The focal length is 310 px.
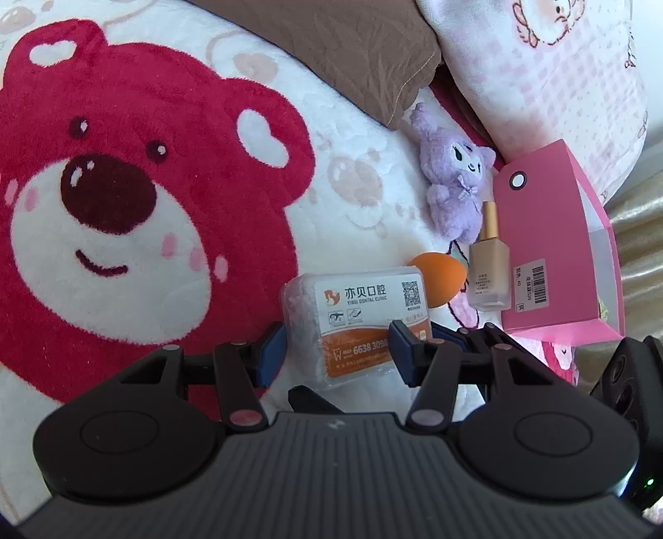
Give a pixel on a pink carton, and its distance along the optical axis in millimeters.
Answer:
(551, 257), 251 millimeters

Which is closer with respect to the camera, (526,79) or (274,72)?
(274,72)

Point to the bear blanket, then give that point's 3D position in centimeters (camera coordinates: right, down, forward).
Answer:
[124, 207], at (-10.1, -2.3, 12.3)

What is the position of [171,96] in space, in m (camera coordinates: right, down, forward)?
(-0.095, -0.093, 0.146)

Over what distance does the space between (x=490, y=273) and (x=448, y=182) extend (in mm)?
93

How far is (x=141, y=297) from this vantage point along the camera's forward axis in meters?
0.121

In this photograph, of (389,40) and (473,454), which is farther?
(389,40)

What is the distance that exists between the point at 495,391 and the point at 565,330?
281 millimetres

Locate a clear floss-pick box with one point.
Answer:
(356, 319)

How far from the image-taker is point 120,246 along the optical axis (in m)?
0.119

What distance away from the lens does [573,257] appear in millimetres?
228

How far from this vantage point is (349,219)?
0.204 metres

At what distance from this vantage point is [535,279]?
0.858 ft

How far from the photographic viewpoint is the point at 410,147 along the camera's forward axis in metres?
0.257

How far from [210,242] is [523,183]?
1.075 ft

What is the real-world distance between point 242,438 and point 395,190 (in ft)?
0.696

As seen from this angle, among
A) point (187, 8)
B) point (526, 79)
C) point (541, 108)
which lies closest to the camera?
point (187, 8)

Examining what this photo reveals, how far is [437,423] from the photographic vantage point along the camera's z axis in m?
0.058

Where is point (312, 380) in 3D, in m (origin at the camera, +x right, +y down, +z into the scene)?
(-0.010, 0.058, 0.136)

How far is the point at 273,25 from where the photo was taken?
0.180 m
